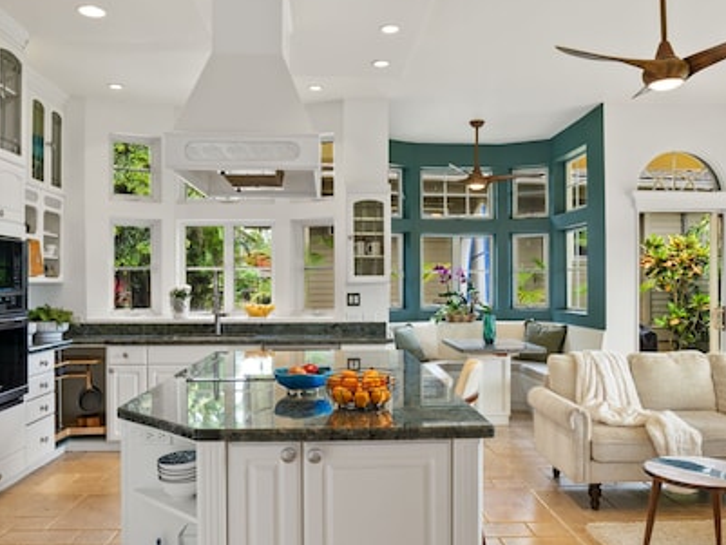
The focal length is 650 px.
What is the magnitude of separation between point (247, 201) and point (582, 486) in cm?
384

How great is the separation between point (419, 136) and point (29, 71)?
4.11m

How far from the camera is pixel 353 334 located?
5.91 metres

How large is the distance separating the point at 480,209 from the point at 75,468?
537cm

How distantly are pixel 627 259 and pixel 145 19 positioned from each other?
4.72 metres

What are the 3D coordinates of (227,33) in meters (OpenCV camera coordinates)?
(-0.69, -1.21, 3.34)

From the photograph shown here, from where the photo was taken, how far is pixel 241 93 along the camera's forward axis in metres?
3.28

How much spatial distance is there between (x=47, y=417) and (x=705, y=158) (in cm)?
641

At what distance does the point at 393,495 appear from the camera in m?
1.99

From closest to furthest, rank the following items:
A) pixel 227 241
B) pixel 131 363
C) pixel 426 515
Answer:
pixel 426 515 < pixel 131 363 < pixel 227 241

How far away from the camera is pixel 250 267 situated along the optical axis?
630 centimetres

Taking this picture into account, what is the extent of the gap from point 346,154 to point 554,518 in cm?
367

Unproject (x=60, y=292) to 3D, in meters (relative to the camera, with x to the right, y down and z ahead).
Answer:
(-2.70, 0.18, 5.78)

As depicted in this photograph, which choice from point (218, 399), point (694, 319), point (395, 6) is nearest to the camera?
point (218, 399)

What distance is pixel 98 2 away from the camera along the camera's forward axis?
154 inches

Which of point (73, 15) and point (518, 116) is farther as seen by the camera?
point (518, 116)

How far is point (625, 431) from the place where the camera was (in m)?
3.90

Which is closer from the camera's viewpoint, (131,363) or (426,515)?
(426,515)

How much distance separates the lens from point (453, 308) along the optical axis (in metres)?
7.10

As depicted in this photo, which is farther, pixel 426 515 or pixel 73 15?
pixel 73 15

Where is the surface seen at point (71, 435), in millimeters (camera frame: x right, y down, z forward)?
(-2424, 1360, 5331)

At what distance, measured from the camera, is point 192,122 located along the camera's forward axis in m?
3.24

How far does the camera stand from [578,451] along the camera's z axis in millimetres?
3901
